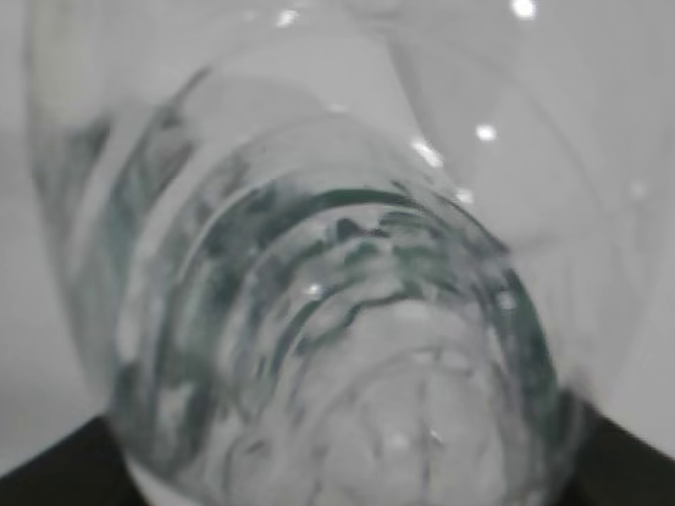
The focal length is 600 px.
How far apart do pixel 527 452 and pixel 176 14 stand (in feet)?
1.023

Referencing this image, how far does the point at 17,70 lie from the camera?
298 millimetres

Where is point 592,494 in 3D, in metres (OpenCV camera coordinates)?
(0.027, 0.026, 0.066)

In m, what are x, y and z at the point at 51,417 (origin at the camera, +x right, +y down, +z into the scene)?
(-0.103, 0.059, 0.224)

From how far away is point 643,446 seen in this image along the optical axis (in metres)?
0.077

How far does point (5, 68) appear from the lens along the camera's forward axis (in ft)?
0.962

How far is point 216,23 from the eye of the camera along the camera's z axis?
12.80 inches

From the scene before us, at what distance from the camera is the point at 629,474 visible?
7.0 cm

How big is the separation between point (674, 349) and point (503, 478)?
1.095ft

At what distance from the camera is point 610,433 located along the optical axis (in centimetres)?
8.0

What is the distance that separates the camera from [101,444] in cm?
7.8

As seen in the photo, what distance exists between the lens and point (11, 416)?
215 mm

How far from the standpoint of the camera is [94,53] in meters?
0.304

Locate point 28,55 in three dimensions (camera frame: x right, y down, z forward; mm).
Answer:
(-154, -99, 299)

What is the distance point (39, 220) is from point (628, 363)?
35.5 centimetres
